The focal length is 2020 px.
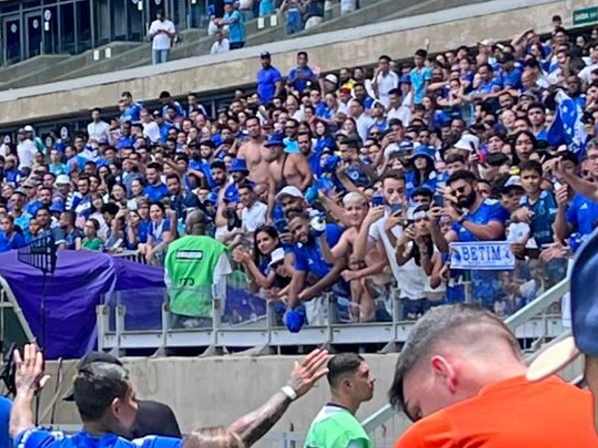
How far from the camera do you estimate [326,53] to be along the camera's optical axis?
3681 cm

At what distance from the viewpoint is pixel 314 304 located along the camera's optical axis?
18.8 meters

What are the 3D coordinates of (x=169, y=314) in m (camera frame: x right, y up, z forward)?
(-1.38, -0.97, 21.47)

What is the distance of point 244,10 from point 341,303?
21.7 m

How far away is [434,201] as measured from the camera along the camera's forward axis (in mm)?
17398

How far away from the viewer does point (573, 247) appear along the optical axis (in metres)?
14.5

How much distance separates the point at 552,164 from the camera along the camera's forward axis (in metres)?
16.0

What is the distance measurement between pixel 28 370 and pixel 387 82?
17.2m

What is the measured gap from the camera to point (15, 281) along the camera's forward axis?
22.2m

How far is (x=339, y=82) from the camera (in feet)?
92.7

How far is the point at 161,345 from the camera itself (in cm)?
2155

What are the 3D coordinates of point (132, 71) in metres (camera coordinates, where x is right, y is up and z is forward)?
(-3.45, 3.16, 41.74)

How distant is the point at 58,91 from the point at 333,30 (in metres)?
8.75

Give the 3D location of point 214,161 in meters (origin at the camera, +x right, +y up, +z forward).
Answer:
(-1.08, 0.80, 25.85)

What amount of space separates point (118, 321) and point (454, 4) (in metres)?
15.3

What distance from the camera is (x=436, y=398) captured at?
439 centimetres

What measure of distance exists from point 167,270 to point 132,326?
94 centimetres
